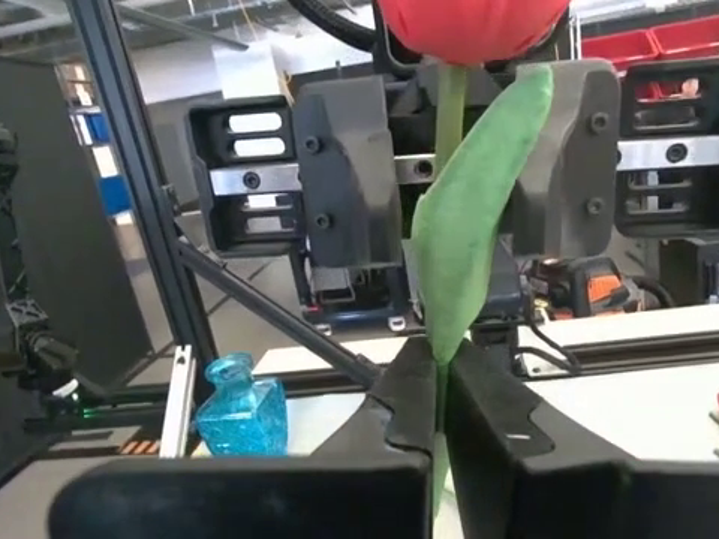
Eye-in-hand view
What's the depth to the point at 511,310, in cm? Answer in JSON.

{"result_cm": 52.1}

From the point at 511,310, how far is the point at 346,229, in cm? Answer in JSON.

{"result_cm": 40.7}

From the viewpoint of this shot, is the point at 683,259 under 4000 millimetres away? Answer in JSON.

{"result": true}

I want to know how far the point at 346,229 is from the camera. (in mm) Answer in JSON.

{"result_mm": 156}

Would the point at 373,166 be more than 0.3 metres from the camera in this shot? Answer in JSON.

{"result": false}

